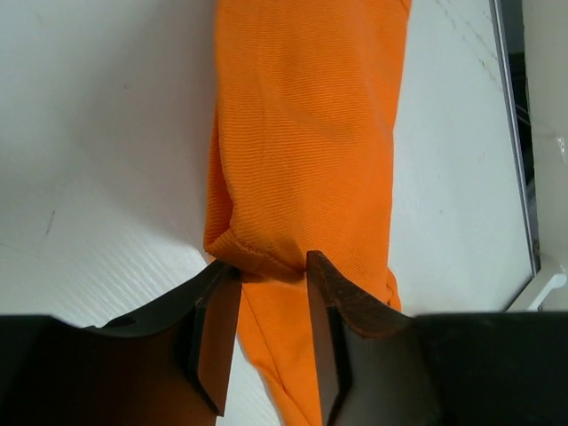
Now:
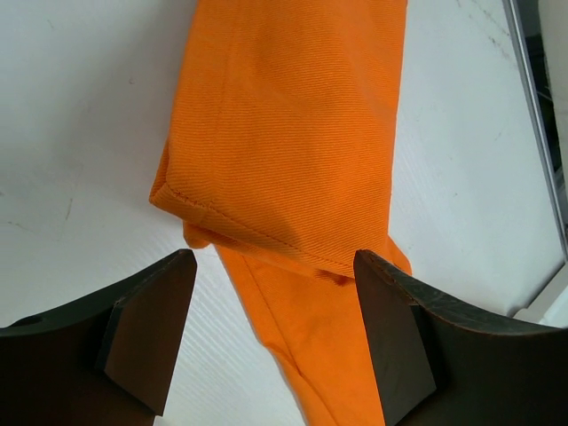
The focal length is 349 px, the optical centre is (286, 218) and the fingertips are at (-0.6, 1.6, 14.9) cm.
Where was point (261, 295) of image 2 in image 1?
[251, 312]
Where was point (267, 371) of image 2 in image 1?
[253, 389]
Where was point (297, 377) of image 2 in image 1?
[283, 396]
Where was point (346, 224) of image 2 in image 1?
[357, 251]
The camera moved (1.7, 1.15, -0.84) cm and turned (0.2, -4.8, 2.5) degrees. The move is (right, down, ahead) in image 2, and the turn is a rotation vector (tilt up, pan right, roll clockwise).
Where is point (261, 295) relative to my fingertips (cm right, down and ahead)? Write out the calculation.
Same point in image 1: (251, 312)
Lens distortion: small
With the camera's turn undone = (251, 312) rotated by (-0.2, 4.8, -2.5) degrees = (284, 314)
Shift in x = 284 - 261 = 23 px
Pixels from centre = 284 - 286 = -2 px
Depth = (focal length * move right - pixels from centre * move ahead) / shift = (349 * 1.7 - (-2) * (-0.84)) / 23 = (593.3 - 1.68) / 23 = 591.62 / 23 = 25.7 cm
Right of the camera = (x - centre x) * depth / focal length = (261 - 286) * 25.7 / 349 = -1.8 cm
Down from the camera = (y - centre y) * depth / focal length = (295 - 218) * 25.7 / 349 = 5.7 cm
Offset = (right, down, depth) - fingertips = (-1.8, 5.7, 25.7) - (-0.6, 1.6, 14.9) = (-1.2, 4.1, 10.8) cm
Between the fingers? no
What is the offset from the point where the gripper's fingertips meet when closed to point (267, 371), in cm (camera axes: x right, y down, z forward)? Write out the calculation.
Same point in image 1: (253, 389)
Lens distortion: small
With the camera's turn undone = (253, 389) rotated by (-0.2, 4.8, -2.5) degrees = (290, 391)
Shift in x = 290 - 267 = 23 px
Pixels from centre = 290 - 286 = 4 px
Depth = (focal length * move right - pixels from centre * move ahead) / shift = (349 * 1.7 - 4 * (-0.84)) / 23 = (593.3 - (-3.36)) / 23 = 596.66 / 23 = 25.9 cm
Right of the camera = (x - centre x) * depth / focal length = (267 - 286) * 25.9 / 349 = -1.4 cm
Down from the camera = (y - centre y) * depth / focal length = (371 - 218) * 25.9 / 349 = 11.4 cm
Offset = (right, down, depth) - fingertips = (-1.4, 11.4, 25.9) - (-0.6, 1.6, 14.9) = (-0.8, 9.8, 11.0) cm
Between the fingers? no
